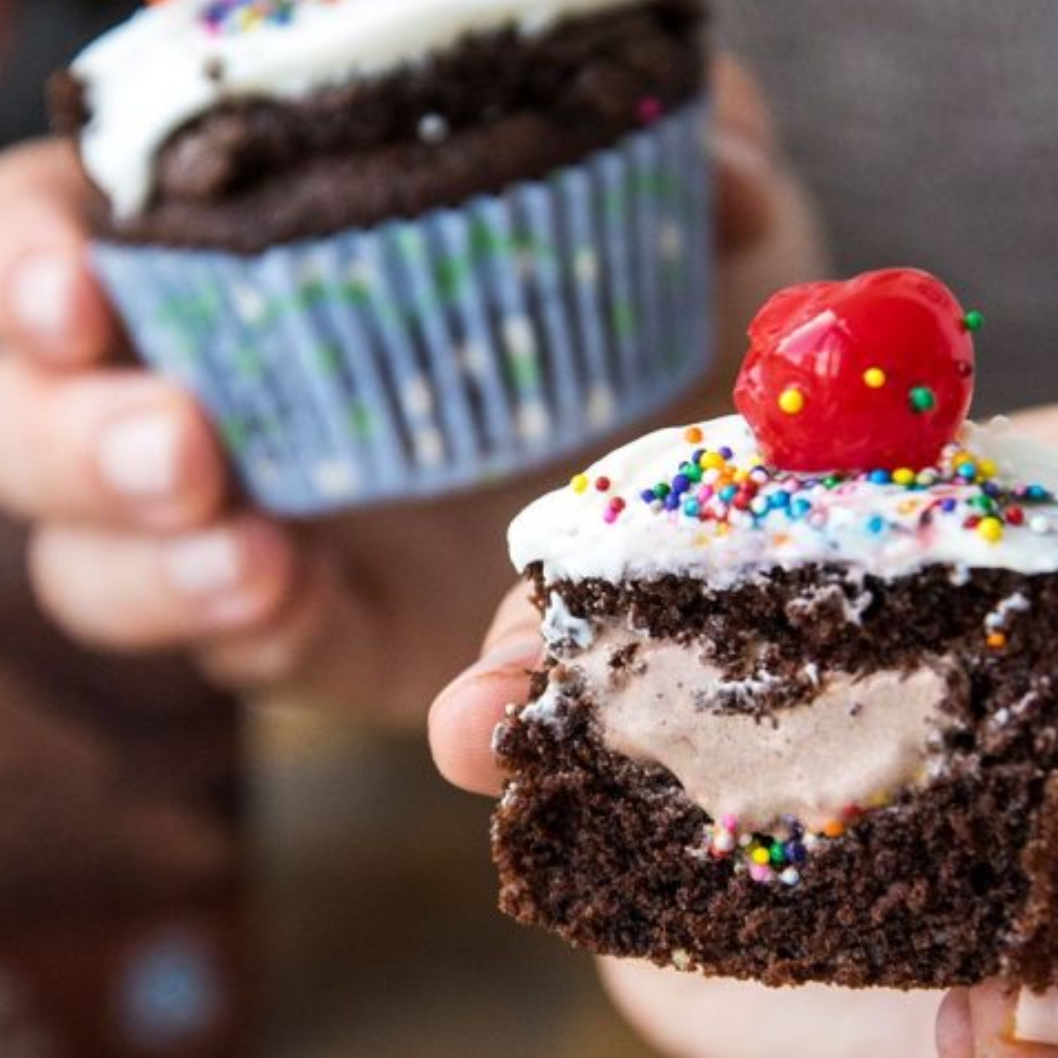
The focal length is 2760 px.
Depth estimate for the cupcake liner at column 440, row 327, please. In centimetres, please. 34.7 centimetres
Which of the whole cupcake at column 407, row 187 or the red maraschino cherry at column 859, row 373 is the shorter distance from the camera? the red maraschino cherry
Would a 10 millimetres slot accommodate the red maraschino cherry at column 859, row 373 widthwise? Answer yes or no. no
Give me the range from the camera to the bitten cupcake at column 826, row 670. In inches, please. 9.1 inches
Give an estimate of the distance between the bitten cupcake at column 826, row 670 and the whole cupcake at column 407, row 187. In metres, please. 0.120 metres
